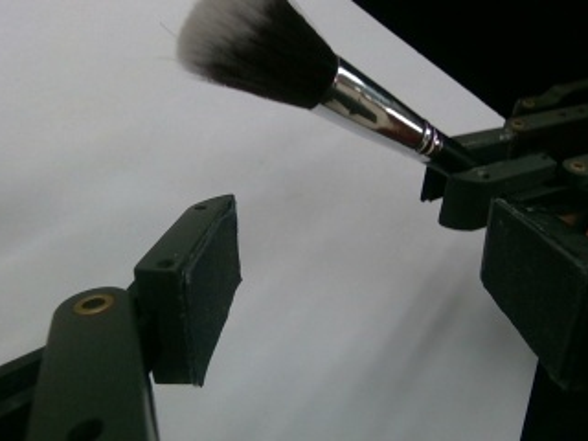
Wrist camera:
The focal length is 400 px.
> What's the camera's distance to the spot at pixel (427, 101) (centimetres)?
42.0 centimetres
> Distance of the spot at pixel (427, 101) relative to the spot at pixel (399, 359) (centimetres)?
29.3 centimetres
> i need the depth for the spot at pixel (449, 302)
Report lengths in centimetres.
27.1 centimetres
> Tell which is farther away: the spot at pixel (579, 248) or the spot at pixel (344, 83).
the spot at pixel (344, 83)
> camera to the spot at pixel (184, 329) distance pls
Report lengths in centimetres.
7.4 centimetres
